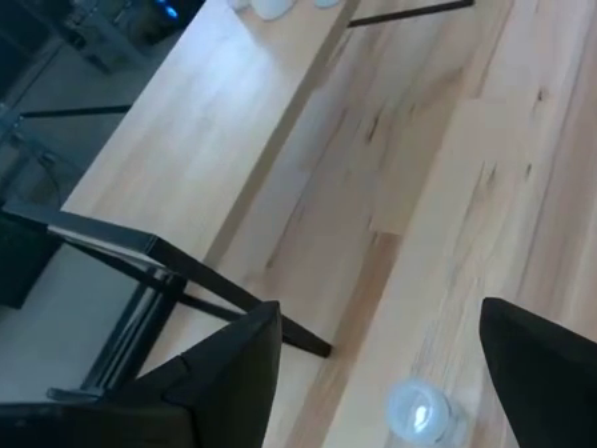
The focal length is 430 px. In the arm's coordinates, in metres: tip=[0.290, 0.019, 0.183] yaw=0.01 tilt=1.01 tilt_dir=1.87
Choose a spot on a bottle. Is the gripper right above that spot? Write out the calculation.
Bottle: pixel (425, 419)
Where the gripper would land: (499, 444)
Offset right in the image: about -0.028 m
Offset up in the image: about 0.005 m
Image right, in the arm's axes = (cos(yaw), sin(yaw)) = (cos(0.01), sin(0.01)) = (1.000, 0.010)
Image up, in the arm's axes = (-sin(yaw), cos(yaw)) = (-0.010, 1.000)
Move = offset right * image right + offset up * image up = -0.028 * (1.000, 0.010) + 0.005 * (-0.010, 1.000) = (-0.028, 0.005) m
Target = tip + move = (0.290, 0.019) + (-0.028, 0.005) = (0.262, 0.024) m
Length of the move = sqrt((-0.028)^2 + 0.005^2) = 0.028 m
Lined up (within 0.02 m)? 0.028 >= 0.02, so no
